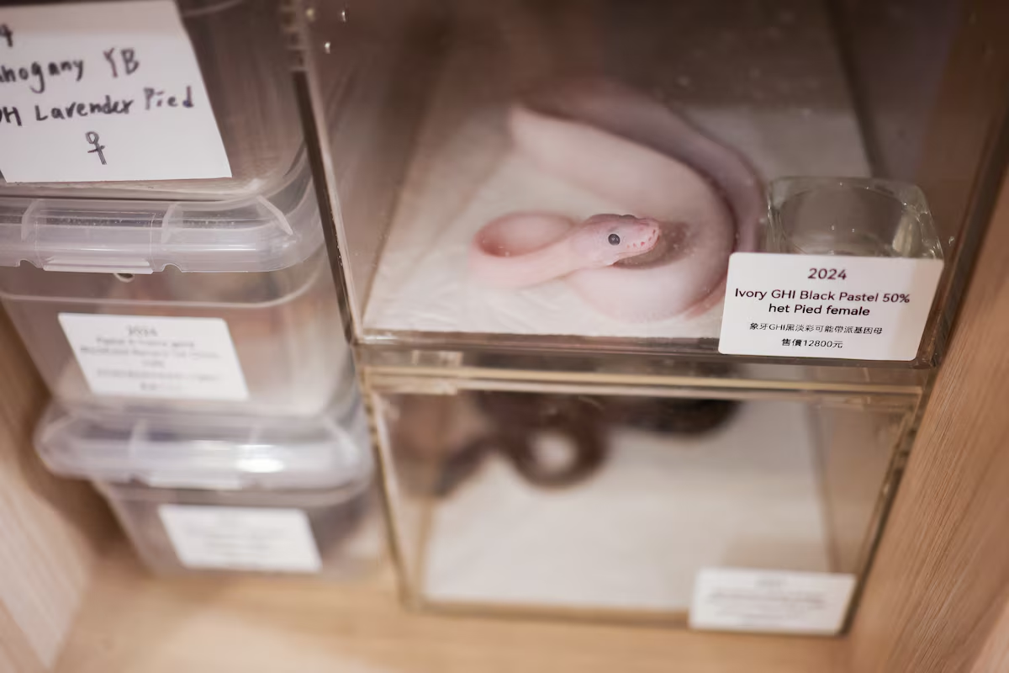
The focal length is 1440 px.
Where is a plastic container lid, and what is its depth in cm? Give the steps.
Location: (208, 451)
Edges: (35, 445), (372, 460)
Size in the image = √((372 - 35)² + (460 - 445)²) = 337 px
Real size ≈ 11.7 cm
Depth = focal length × real size / size in the image = 1440 × 11.7 / 337 = 50.0 cm
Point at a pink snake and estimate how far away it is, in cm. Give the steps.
Location: (651, 193)
Edges: (488, 223), (758, 225)
Size in the image = √((758 - 488)² + (225 - 223)²) = 270 px
Real size ≈ 8.7 cm
Depth = focal length × real size / size in the image = 1440 × 8.7 / 270 = 46.4 cm
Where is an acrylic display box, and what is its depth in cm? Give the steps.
Location: (636, 489)
Edges: (385, 489), (894, 484)
Size in the image = √((894 - 385)² + (489 - 484)²) = 509 px
Real size ≈ 19.7 cm
Depth = focal length × real size / size in the image = 1440 × 19.7 / 509 = 55.7 cm
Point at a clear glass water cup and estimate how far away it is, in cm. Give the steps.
Location: (849, 218)
Edges: (768, 210), (934, 228)
Size in the image = √((934 - 768)² + (228 - 210)²) = 167 px
Real size ≈ 5.2 cm
Depth = focal length × real size / size in the image = 1440 × 5.2 / 167 = 44.8 cm
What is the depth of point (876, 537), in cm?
48.7
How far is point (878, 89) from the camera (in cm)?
51.2
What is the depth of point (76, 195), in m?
0.440
